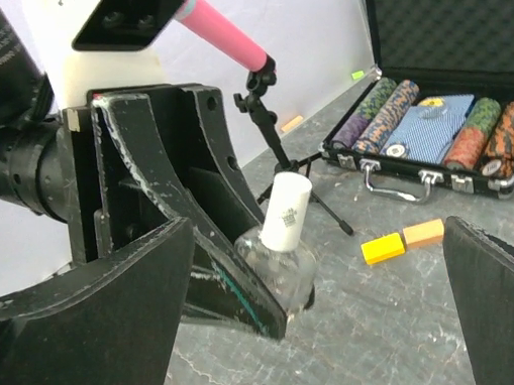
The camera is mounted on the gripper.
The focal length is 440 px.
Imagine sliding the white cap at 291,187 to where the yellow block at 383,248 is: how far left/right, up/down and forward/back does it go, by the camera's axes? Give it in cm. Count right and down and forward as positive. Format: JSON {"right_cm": 8.8, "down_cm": 8.5, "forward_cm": 36.8}
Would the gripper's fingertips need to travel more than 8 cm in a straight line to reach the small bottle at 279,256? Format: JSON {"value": false}
